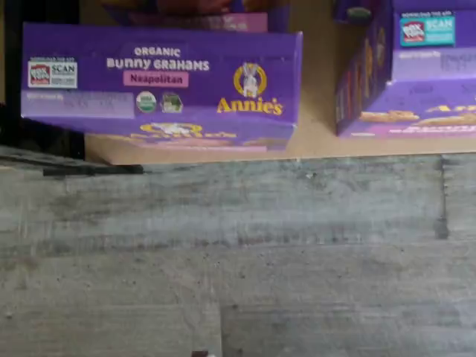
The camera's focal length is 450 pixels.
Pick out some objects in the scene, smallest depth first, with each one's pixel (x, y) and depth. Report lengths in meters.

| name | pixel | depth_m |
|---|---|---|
| purple cracker box | [413, 74] | 0.211 |
| purple cracker box | [143, 86] | 0.216 |

